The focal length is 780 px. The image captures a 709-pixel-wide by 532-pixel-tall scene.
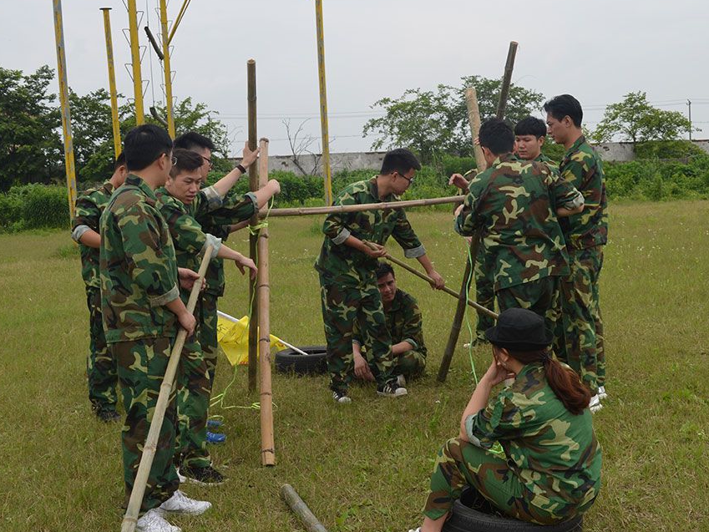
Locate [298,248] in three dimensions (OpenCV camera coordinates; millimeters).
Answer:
(-1280, -400, 17940)

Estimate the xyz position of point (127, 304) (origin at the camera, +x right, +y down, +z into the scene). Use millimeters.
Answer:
(-1270, 216, 4410)

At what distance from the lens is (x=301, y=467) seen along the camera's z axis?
555 centimetres

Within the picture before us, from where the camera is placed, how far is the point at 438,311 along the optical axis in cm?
1040

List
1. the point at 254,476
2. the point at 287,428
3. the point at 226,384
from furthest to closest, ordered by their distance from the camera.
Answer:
the point at 226,384, the point at 287,428, the point at 254,476

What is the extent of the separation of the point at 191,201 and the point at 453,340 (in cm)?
291

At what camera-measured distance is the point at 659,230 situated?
17.5 meters

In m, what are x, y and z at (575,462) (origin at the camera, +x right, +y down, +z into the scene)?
(1.12, 0.99, 3.86)

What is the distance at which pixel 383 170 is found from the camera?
22.7ft

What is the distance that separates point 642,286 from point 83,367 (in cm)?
763

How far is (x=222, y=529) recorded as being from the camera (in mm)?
4639

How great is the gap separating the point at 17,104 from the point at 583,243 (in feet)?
122

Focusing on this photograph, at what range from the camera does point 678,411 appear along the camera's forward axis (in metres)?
6.07

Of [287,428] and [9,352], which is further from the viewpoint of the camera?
[9,352]

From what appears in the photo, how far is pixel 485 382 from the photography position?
424 centimetres

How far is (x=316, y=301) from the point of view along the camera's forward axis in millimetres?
11488

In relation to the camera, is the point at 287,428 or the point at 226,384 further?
the point at 226,384

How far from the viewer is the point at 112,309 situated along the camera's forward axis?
4.45 metres

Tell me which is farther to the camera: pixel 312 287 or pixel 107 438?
pixel 312 287

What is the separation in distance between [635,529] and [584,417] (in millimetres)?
881

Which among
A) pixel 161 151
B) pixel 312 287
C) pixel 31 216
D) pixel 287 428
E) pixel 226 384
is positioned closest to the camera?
pixel 161 151

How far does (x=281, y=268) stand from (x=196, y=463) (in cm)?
956

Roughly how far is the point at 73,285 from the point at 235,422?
8.76m
